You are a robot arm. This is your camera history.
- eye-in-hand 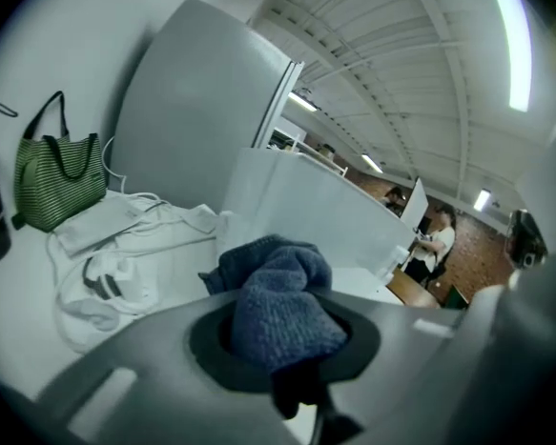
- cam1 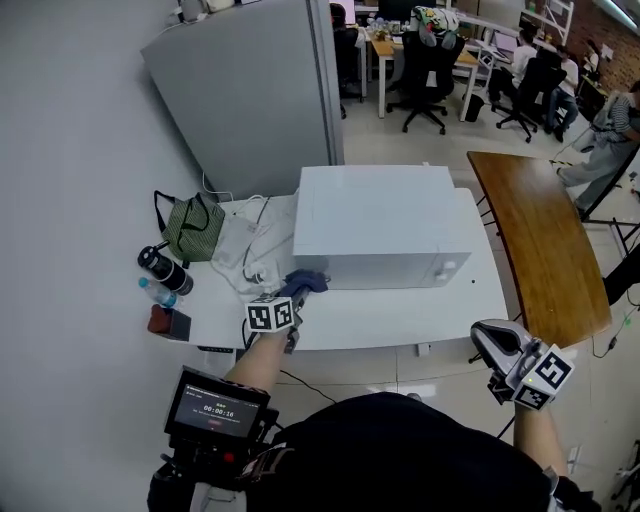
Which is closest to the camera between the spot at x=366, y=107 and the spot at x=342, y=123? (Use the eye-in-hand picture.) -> spot at x=366, y=107
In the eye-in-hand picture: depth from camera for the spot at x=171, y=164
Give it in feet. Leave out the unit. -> 1.3
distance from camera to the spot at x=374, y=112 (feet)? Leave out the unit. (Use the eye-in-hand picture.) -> 6.0
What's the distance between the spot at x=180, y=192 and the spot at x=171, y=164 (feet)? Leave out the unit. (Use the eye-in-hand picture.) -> 0.4
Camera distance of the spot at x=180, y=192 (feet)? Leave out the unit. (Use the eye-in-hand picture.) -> 1.5
